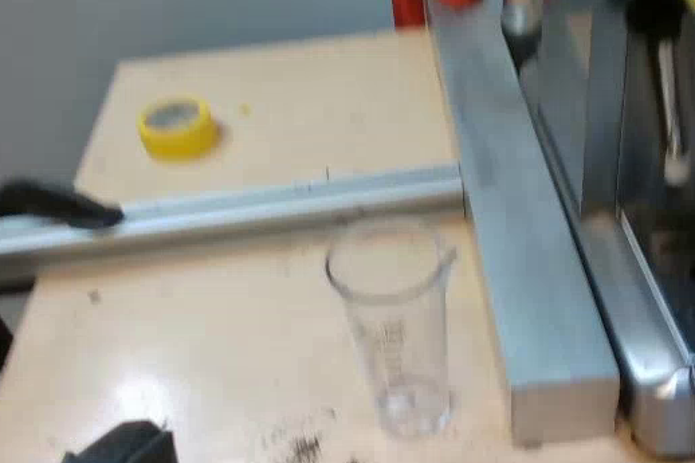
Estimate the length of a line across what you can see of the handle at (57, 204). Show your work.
Actual span ≈ 2.2 cm
Edge pixels: (55, 219), (60, 186)
Span in pixels = sqrt((60 - 55)^2 + (219 - 186)^2) = 33 px
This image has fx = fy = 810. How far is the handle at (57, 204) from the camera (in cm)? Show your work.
Distance = focal length * actual span / span in pixels = 810 * 2.2 / 33 = 54.0 cm
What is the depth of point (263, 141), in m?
0.623
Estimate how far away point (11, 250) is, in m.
0.524
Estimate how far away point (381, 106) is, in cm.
64.3
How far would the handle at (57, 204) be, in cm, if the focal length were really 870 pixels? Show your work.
Distance = focal length * actual span / span in pixels = 870 * 2.2 / 33 = 58.0 cm
